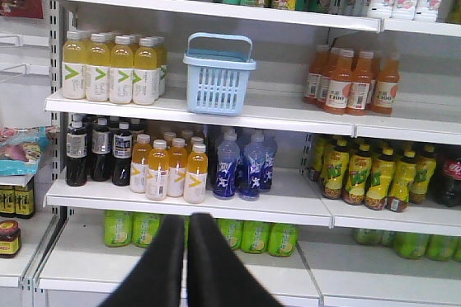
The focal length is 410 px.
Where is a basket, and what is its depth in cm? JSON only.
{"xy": [217, 75], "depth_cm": 108.9}
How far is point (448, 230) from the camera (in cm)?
127.4
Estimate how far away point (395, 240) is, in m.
1.57
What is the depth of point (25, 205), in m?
1.54
